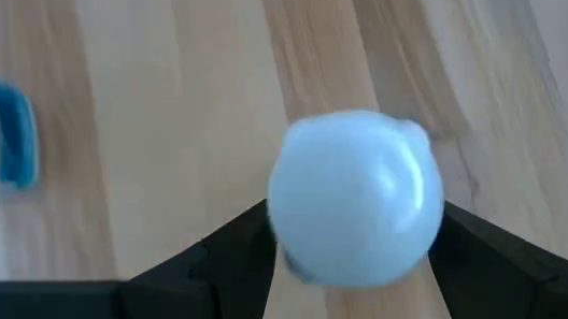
Looking across the image horizontally, which side of the gripper fingers is the blue label near <5, 135> on? left
With the camera as the reference point, is the blue label near <5, 135> farther or closer than the round white-capped medicine bottle near <355, 197>? farther
In the photo, is the blue label near <5, 135> right or left of the round white-capped medicine bottle near <355, 197>? left
